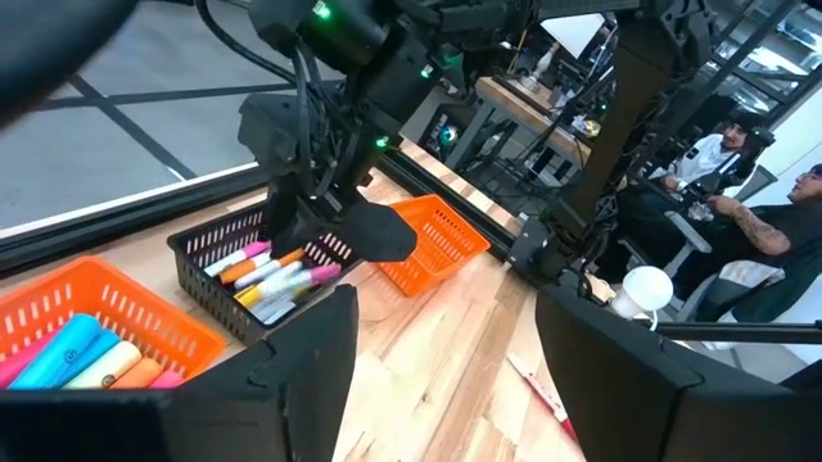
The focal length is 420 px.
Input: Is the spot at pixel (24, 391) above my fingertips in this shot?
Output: no
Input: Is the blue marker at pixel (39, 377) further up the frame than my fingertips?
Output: no
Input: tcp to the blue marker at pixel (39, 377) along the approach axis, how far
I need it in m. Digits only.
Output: 0.093
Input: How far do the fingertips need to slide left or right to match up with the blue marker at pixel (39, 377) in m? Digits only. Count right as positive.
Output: -0.221
